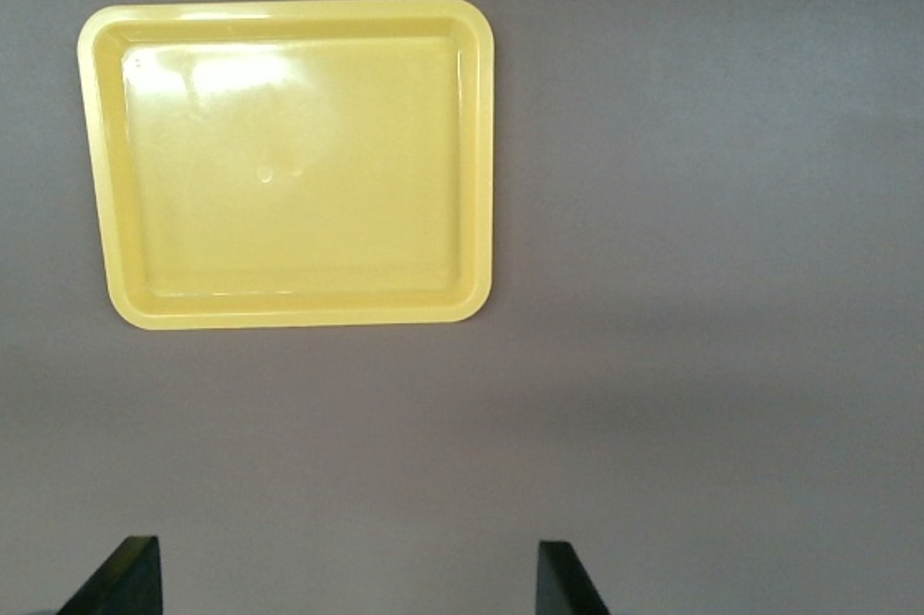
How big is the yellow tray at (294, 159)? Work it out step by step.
Real span ≈ 33.7 cm
Edge pixels: (91, 169), (492, 159)
Apparent span = √((492 - 91)² + (169 - 159)²) = 401 px
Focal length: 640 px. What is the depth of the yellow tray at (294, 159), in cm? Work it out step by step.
Depth = focal length × real span / apparent span = 640 × 33.7 / 401 = 53.8 cm
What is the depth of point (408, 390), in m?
0.61
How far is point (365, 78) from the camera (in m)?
0.54
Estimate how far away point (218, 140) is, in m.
0.55
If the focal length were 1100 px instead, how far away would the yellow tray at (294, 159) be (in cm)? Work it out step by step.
Depth = focal length × real span / apparent span = 1100 × 33.7 / 401 = 92.4 cm
